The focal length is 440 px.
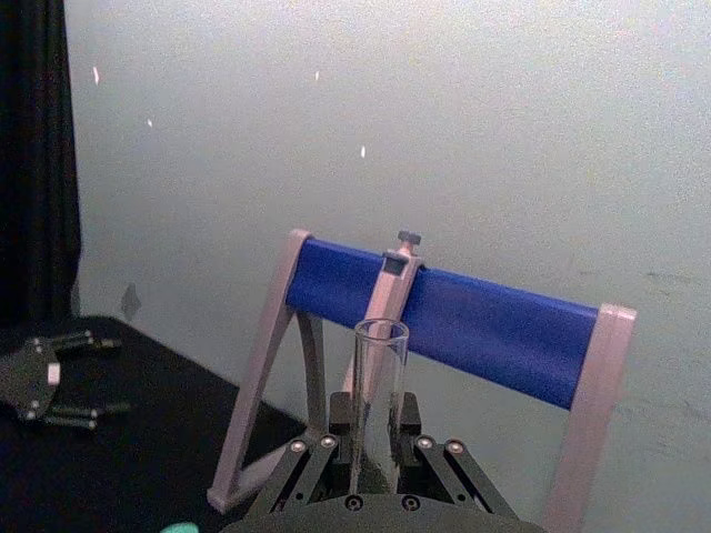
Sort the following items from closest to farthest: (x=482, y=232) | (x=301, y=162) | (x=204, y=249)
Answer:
(x=482, y=232)
(x=301, y=162)
(x=204, y=249)

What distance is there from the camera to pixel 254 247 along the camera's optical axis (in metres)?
0.623

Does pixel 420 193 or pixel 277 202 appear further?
pixel 277 202

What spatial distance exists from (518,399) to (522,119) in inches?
10.52

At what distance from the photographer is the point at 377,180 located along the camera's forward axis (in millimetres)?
496

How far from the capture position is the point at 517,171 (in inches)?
16.06

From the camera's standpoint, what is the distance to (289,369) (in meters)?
0.607

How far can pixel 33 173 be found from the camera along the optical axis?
0.852 m

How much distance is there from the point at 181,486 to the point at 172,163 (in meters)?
0.491

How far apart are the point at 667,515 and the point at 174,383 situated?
597 mm

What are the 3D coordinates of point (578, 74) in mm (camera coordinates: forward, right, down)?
(371, 193, -164)

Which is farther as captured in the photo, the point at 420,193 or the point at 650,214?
the point at 420,193

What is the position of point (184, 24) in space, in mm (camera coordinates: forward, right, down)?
(660, -256, -369)

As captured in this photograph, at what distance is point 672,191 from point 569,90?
119 mm

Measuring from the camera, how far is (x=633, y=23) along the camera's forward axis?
0.346m

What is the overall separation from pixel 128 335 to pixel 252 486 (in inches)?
18.26

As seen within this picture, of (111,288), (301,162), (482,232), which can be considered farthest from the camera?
(111,288)

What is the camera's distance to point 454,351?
32.7 cm

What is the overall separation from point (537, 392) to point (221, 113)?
55.6cm

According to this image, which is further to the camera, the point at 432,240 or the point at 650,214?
the point at 432,240

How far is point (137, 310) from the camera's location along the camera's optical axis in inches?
32.38

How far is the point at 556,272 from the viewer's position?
1.302 ft

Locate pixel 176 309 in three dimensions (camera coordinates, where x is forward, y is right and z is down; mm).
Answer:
(749, -304, 73)
